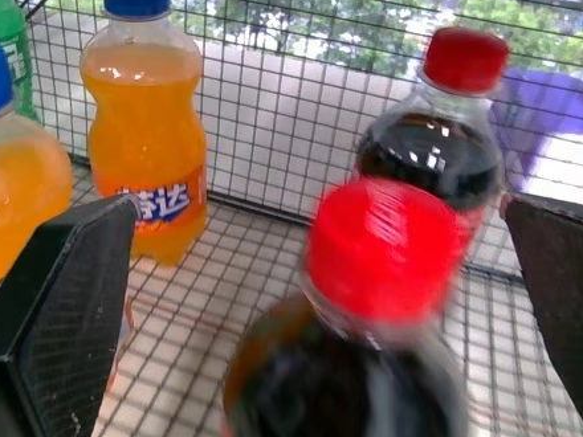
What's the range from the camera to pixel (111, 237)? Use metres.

0.085

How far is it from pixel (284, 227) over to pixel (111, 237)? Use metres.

0.291

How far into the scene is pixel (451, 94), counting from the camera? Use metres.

0.219

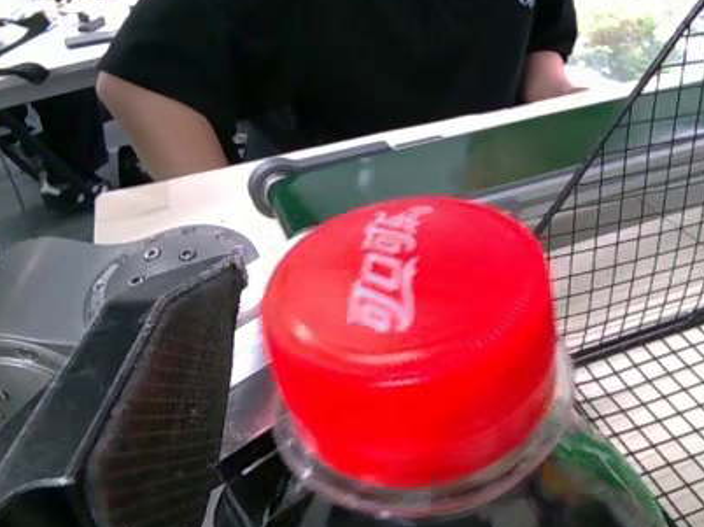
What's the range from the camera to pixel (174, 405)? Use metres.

0.076

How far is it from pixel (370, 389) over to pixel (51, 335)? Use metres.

0.197

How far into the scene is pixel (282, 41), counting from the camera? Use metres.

0.758

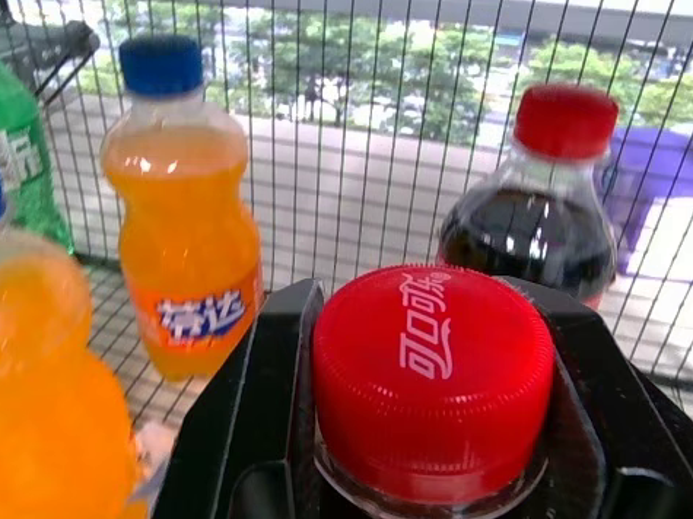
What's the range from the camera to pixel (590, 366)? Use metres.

0.070

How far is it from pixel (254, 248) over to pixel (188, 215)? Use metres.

0.050

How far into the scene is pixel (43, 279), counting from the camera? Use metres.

0.153

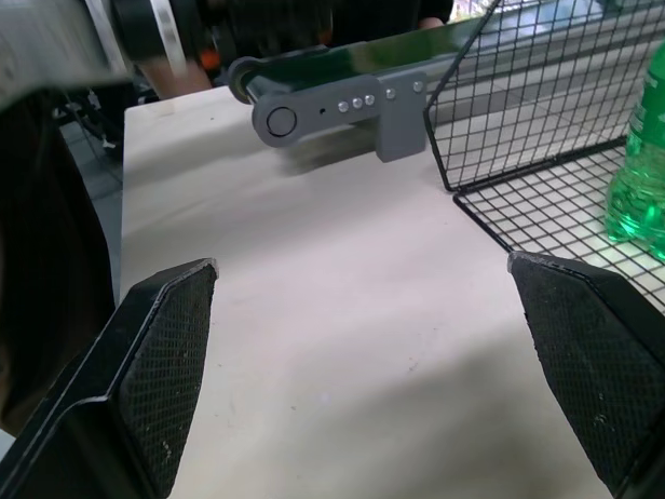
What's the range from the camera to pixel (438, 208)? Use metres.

0.305

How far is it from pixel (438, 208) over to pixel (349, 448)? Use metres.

0.183

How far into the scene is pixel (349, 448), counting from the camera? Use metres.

0.176

